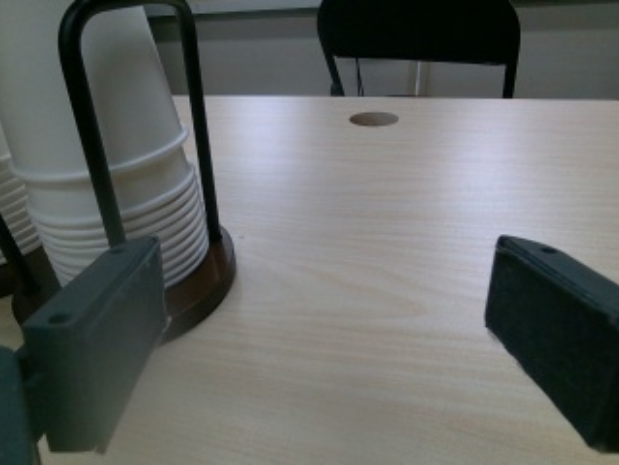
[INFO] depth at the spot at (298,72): 150.6 centimetres
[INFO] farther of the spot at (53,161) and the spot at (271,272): the spot at (271,272)
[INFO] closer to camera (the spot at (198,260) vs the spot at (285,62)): the spot at (198,260)
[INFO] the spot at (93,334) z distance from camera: 6.6 centimetres
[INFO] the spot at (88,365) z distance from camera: 6.5 centimetres
